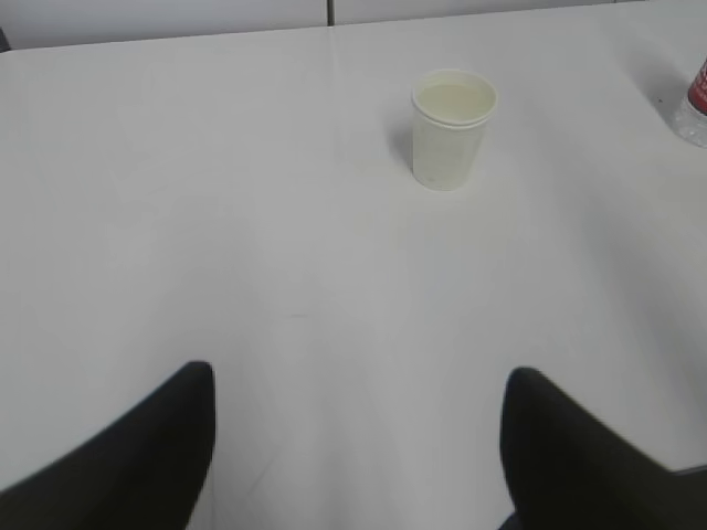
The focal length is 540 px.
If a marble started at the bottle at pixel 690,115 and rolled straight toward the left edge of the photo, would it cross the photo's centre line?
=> yes
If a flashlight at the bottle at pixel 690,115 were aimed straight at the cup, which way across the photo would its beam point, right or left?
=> left
